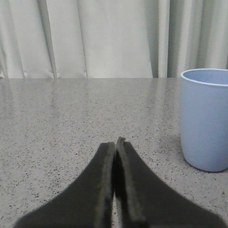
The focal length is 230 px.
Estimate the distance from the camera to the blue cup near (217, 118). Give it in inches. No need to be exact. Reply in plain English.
The distance between the lens and the blue cup near (217, 118) is 9 inches.
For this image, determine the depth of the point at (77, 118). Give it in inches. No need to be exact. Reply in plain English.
The camera is separated from the point at (77, 118) by 16 inches.
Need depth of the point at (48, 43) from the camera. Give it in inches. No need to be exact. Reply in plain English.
The point at (48, 43) has a depth from the camera of 25 inches.
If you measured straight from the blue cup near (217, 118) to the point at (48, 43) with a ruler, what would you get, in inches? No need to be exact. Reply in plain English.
A string stretched from the blue cup near (217, 118) to the point at (48, 43) would measure 21 inches.
